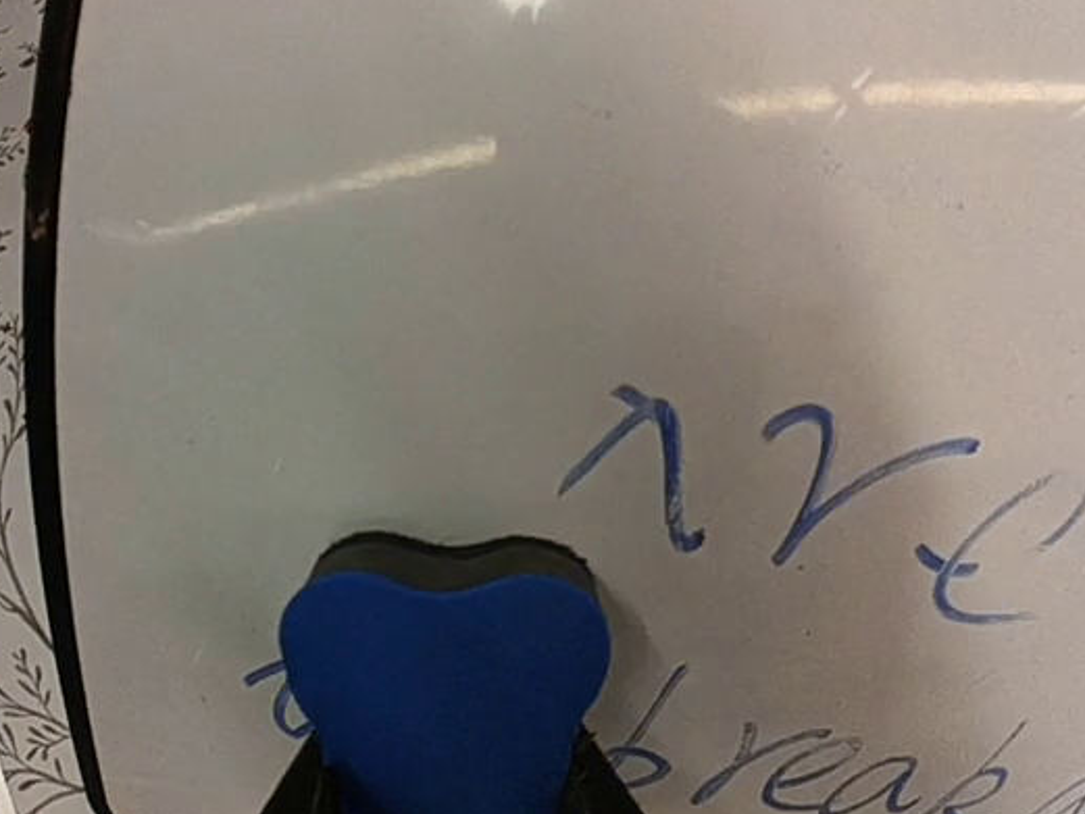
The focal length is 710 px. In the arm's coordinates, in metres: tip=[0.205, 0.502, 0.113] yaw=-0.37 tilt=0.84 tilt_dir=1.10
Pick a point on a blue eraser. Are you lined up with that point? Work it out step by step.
Blue eraser: pixel (446, 715)
Spot straight below the gripper: (448, 751)
Error right in the image ≈ -0.003 m
Error up in the image ≈ 0.007 m
Image right, in the arm's axes = (cos(yaw), sin(yaw)) = (cos(-0.37), sin(-0.37)) = (0.932, -0.362)
Image up, in the arm's axes = (-sin(yaw), cos(yaw)) = (0.362, 0.932)
Move = error right * image right + error up * image up = -0.003 * (0.932, -0.362) + 0.007 * (0.362, 0.932) = (0.000, 0.008) m
New position = tip + move = (0.205, 0.502) + (0.000, 0.008) = (0.205, 0.510) m
Distance to move = sqrt(0.000^2 + 0.008^2) = 0.008 m
Lined up (within 0.02 m)? 0.008 < 0.02, so yes
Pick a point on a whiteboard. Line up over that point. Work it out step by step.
Whiteboard: pixel (498, 265)
Spot straight below the gripper: (448, 751)
Error right in the image ≈ 0.003 m
Error up in the image ≈ 0.056 m
Image right, in the arm's axes = (cos(yaw), sin(yaw)) = (cos(-0.37), sin(-0.37)) = (0.932, -0.362)
Image up, in the arm's axes = (-sin(yaw), cos(yaw)) = (0.362, 0.932)
Move = error right * image right + error up * image up = 0.003 * (0.932, -0.362) + 0.056 * (0.362, 0.932) = (0.023, 0.051) m
New position = tip + move = (0.205, 0.502) + (0.023, 0.051) = (0.228, 0.553) m
Distance to move = sqrt(0.023^2 + 0.051^2) = 0.056 m
Lined up to begin with (within 0.02 m)? 0.056 >= 0.02, so no
